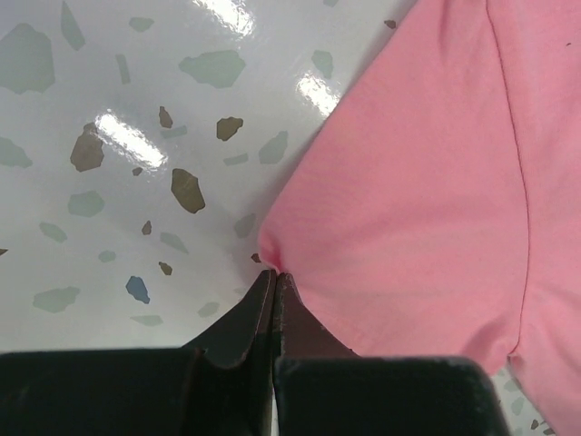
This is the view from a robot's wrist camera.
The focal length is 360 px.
[request] Which is closer to where the photo was taken from, pixel (109,276) or pixel (126,408)? Return JSON.
[reply] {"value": "pixel (126,408)"}
[request] Which is closer to where the photo was taken from, pixel (368,17) or pixel (11,302)? Return JSON.
[reply] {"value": "pixel (368,17)"}
[request] Which is closer to where the photo was taken from, pixel (286,261) or pixel (67,90)? Return JSON.
[reply] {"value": "pixel (67,90)"}
[request] Find the depth of pixel (546,55). (Unit: cm) Return JSON.
[reply] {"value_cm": 15.7}
[request] Find the real distance, not the image one, between pixel (286,261) and pixel (67,90). (Unit: cm) Return JSON.
[reply] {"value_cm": 11.5}
[request] How far does pixel (546,55) sit from pixel (368,17), in cm? Return JSON.
[reply] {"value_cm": 8.5}
[request] need distance pixel (126,408) to pixel (11,302)
(Unit: cm) Return JSON.
[reply] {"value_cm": 17.9}
